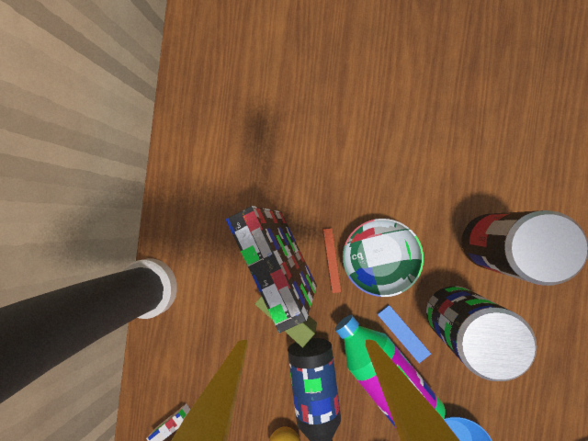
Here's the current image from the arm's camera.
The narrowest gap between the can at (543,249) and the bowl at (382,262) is 6 cm.
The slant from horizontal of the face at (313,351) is 89°.
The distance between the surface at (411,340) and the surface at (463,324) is 12 cm.
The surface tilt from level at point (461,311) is 90°.
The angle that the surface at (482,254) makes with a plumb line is 0°.
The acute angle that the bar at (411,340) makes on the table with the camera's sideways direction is 49°.
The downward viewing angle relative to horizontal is 82°.
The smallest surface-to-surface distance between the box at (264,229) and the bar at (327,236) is 2 cm.
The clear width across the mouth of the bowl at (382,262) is 10 cm.
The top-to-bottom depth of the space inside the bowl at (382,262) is 3 cm.
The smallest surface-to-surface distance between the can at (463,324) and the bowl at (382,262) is 4 cm.
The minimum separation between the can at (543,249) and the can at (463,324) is 3 cm.
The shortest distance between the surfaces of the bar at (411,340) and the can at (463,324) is 2 cm.
